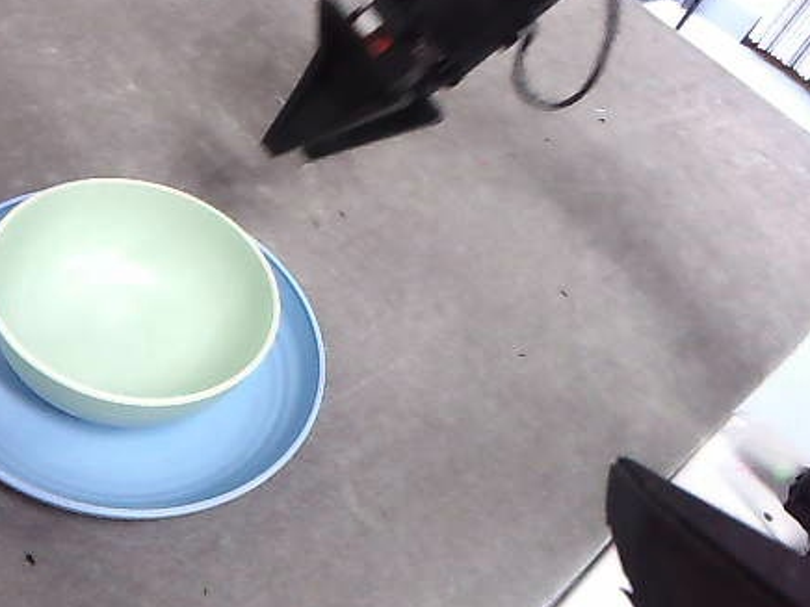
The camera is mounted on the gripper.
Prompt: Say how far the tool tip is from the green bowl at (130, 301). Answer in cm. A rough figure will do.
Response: Distance is 34 cm.

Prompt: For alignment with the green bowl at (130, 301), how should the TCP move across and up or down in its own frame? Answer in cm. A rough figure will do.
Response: Move the gripper 9 cm left and 9 cm down.

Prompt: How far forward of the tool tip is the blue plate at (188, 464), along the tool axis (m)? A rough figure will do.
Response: About 0.24 m.

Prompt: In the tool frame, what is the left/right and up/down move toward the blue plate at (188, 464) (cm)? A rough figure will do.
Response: Go 6 cm left and 15 cm down.

